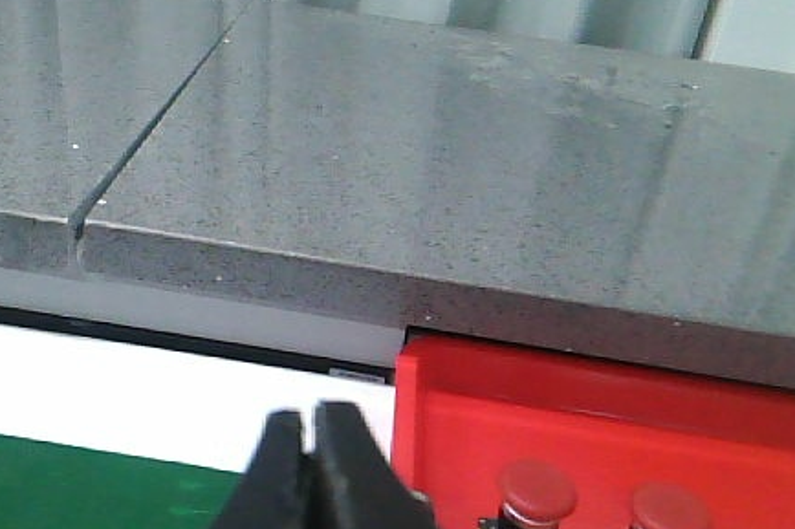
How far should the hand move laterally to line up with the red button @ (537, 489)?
10.5 cm to the right
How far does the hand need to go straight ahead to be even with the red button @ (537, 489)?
26.4 cm
